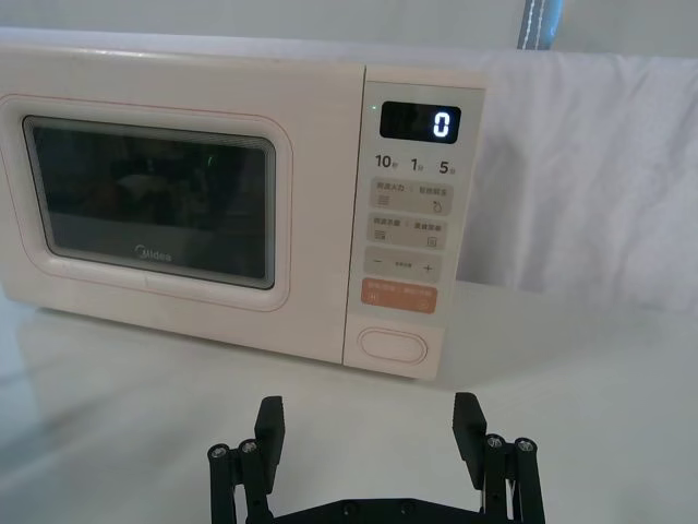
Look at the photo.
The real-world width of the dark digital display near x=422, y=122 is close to 2.3 centimeters.
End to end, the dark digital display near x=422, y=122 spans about 5.2 centimeters.
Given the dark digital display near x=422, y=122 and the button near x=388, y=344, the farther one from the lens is the button.
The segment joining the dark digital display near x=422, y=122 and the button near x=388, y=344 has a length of 17.6 centimeters.
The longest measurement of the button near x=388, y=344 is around 5.7 centimeters.
